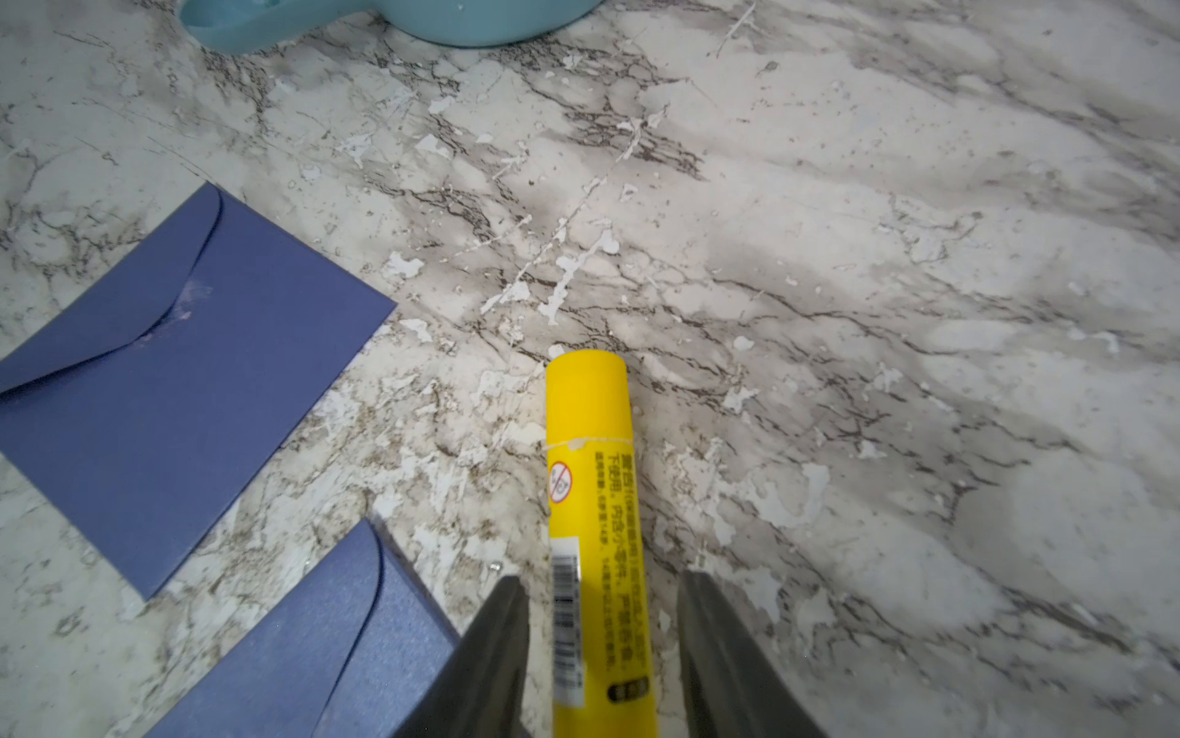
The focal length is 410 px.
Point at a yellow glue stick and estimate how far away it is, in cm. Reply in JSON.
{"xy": [604, 687], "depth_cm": 8.6}
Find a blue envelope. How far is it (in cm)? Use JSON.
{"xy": [166, 382], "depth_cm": 14.7}
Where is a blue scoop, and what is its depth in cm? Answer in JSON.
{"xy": [235, 26], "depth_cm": 16.3}
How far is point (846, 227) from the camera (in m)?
0.16
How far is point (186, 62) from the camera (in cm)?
21.1
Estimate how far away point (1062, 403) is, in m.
0.14
